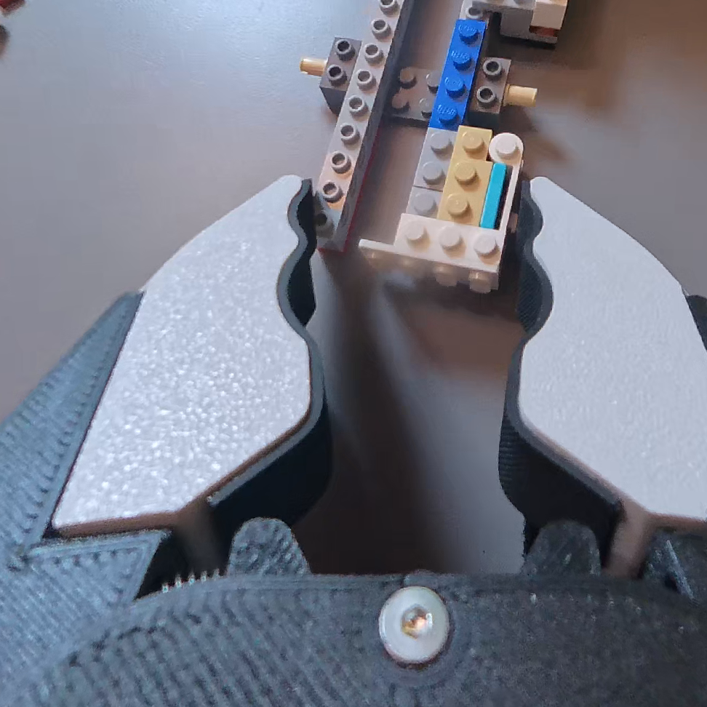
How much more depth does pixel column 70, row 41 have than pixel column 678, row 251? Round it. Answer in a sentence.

Pixel column 70, row 41 sits deeper in the scene than pixel column 678, row 251, by 0.05 m.

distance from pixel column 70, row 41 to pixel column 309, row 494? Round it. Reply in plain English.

Straight-line distance, pixel column 70, row 41 to pixel column 309, row 494: 0.17 m.

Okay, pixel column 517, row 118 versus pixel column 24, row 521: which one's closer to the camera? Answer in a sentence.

From the camera's viewpoint, the closer of pixel column 517, row 118 and pixel column 24, row 521 is pixel column 24, row 521.

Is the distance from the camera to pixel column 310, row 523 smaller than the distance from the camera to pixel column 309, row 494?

No

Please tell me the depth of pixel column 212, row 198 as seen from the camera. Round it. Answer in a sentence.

Pixel column 212, row 198 appears at a camera distance of 0.16 m.

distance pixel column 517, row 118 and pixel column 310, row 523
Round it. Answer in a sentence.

Pixel column 517, row 118 and pixel column 310, row 523 are 0.11 m apart.

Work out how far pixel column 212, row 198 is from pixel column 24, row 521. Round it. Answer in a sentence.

Pixel column 24, row 521 lies at a distance from pixel column 212, row 198 of about 0.11 m.

